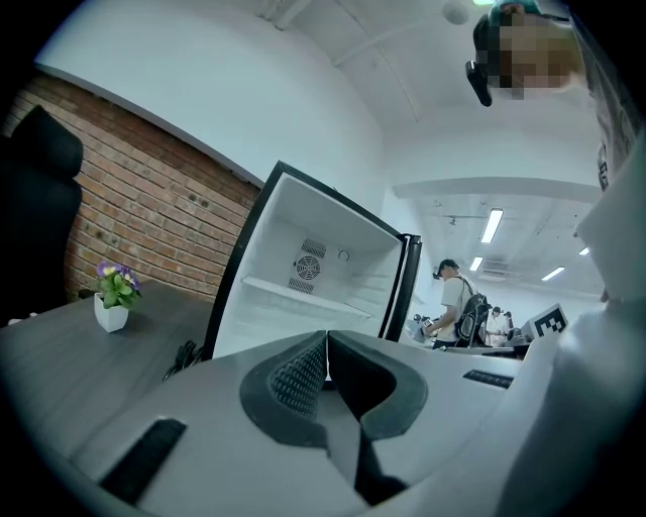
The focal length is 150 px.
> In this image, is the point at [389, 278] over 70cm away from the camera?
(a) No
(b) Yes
a
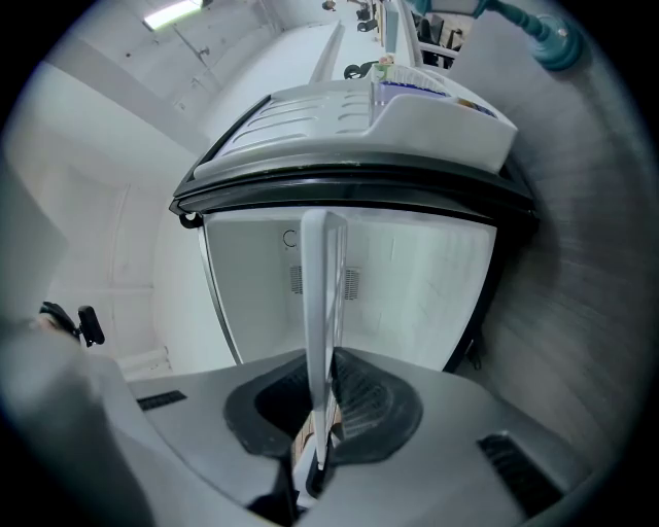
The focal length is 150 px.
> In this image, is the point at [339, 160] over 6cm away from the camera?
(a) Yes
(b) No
a
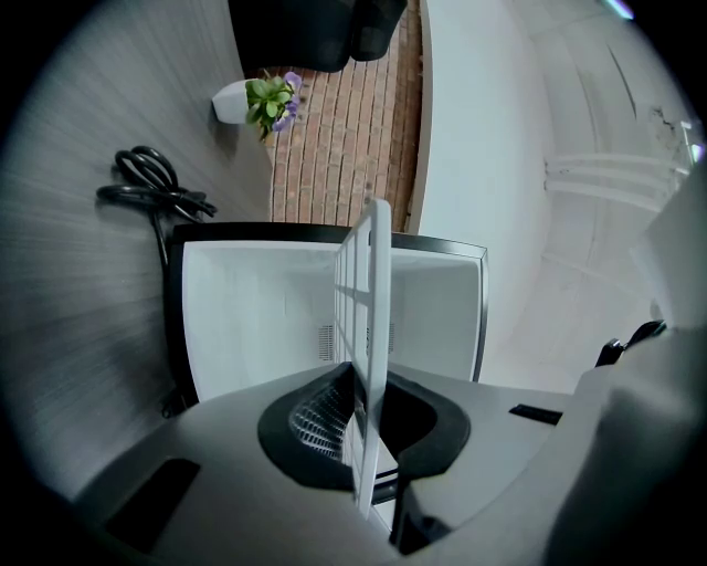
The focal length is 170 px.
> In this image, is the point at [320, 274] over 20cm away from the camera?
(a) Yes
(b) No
a
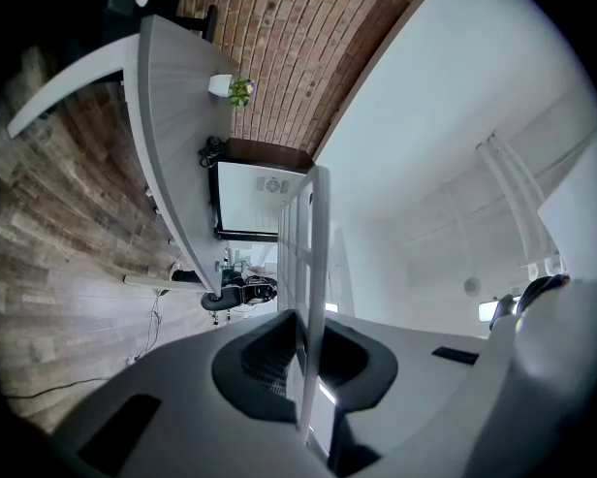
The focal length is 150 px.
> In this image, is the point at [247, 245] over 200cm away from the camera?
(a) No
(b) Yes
a
